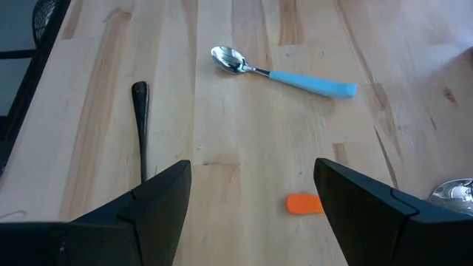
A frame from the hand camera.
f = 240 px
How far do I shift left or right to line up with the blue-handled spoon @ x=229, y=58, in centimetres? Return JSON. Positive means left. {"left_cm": 1.7}
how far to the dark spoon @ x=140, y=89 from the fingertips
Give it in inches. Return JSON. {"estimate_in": 7.9}
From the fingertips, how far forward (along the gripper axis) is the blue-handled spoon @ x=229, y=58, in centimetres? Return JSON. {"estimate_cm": 17.5}
